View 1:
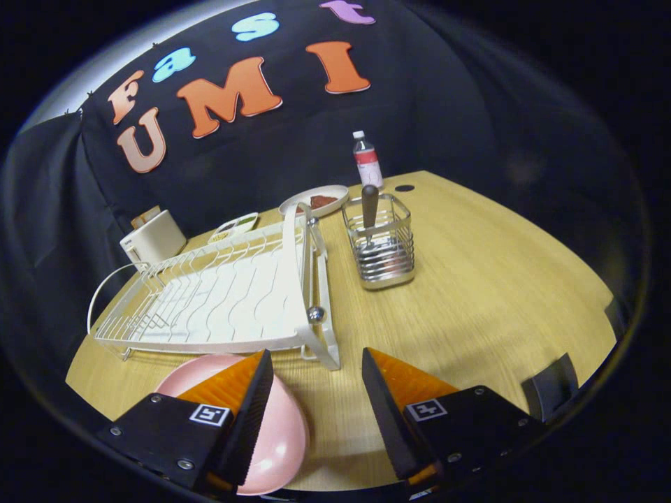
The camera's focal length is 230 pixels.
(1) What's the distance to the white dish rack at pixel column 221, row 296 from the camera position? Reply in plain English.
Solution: Approximately 32.9cm.
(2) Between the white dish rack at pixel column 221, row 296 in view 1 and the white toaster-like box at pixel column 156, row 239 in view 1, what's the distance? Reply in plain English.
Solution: Around 39.8cm.
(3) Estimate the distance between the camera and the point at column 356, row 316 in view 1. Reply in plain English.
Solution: 23.7cm or so.
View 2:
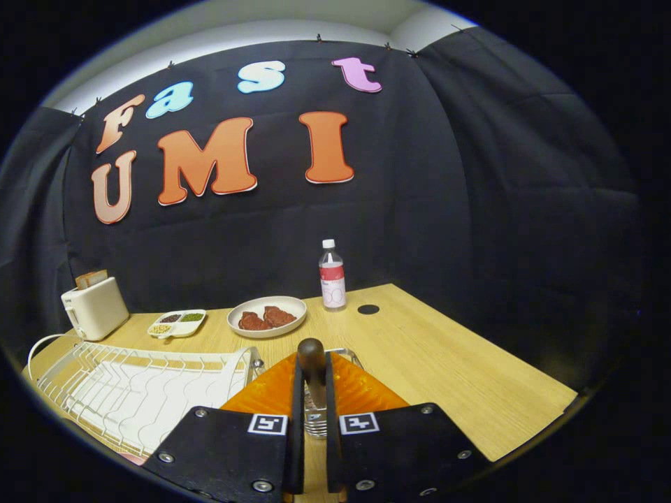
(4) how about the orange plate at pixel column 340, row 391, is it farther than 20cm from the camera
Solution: No
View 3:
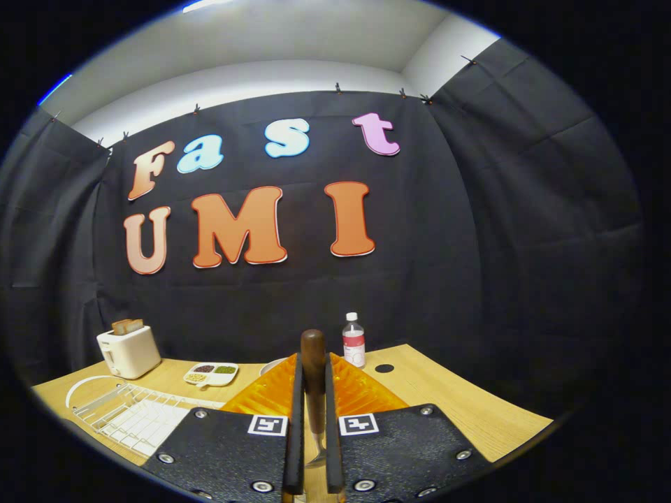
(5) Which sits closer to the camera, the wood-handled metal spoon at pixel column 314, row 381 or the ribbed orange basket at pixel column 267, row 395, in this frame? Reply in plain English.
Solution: The ribbed orange basket is nearer.
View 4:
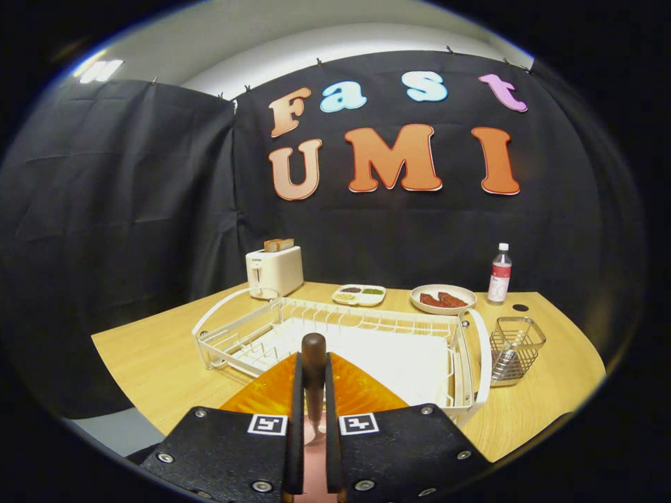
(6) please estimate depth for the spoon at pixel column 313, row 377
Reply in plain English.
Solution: It's 11.7cm away.
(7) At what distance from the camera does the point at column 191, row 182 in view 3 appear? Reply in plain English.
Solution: The point at column 191, row 182 in view 3 sits about 73.7cm away.
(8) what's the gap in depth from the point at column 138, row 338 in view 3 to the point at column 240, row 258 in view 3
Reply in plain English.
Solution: 28.2cm.
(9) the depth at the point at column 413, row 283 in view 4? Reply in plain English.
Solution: I'd estimate 77.7cm.
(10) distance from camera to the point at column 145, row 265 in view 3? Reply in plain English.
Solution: Close to 66.5cm.
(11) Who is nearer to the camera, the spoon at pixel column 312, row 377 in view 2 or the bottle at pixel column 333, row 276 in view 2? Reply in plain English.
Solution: The spoon, I think.
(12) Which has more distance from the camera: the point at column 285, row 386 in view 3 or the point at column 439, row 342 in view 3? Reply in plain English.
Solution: My answer is the point at column 439, row 342 in view 3.
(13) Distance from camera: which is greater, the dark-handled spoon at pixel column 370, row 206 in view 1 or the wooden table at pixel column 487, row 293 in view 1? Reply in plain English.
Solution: That's the wooden table.
